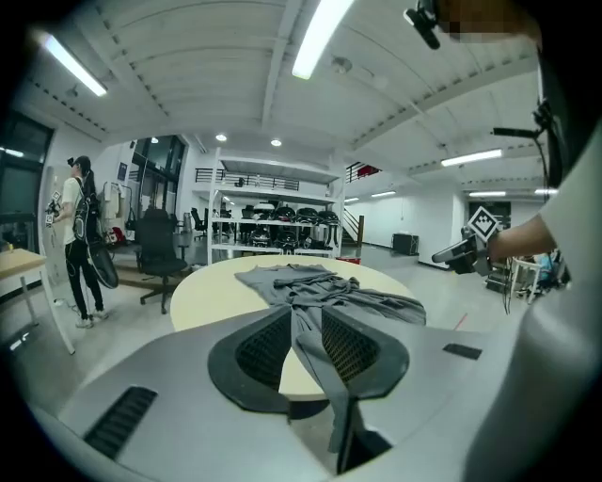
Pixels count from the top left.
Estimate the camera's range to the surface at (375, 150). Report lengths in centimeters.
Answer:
About 207.6 cm.
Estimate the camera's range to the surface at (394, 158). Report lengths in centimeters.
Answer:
About 214.8 cm.
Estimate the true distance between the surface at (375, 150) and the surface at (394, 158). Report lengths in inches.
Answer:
Around 17.0 in, point to point.
